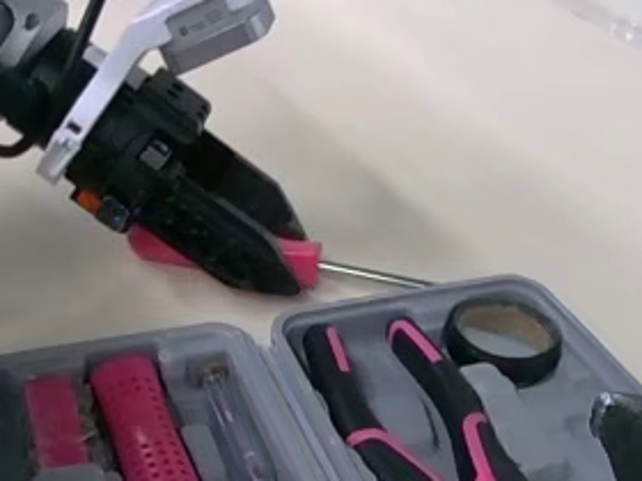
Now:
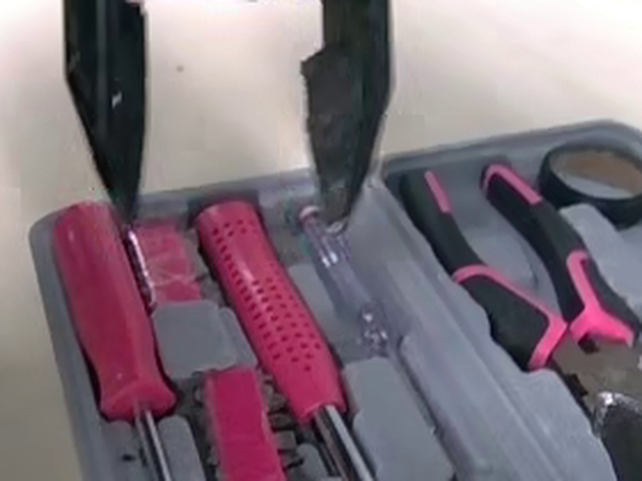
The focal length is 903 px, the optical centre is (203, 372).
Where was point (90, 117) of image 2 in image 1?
moved
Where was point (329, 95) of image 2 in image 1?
moved
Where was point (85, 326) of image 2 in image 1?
out of view
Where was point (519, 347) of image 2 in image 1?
out of view
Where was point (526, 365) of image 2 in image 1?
out of view
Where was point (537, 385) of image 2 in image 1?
out of view
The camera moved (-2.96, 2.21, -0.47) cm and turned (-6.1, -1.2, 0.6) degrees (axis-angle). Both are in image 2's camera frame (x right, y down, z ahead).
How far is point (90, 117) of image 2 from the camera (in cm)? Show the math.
Match in image 1: it moved, so can't triangulate
Depth by eye ≈ 23.0 cm
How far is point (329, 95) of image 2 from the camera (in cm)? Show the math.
Match in image 1: it moved, so can't triangulate
Depth by eye ≈ 26.4 cm
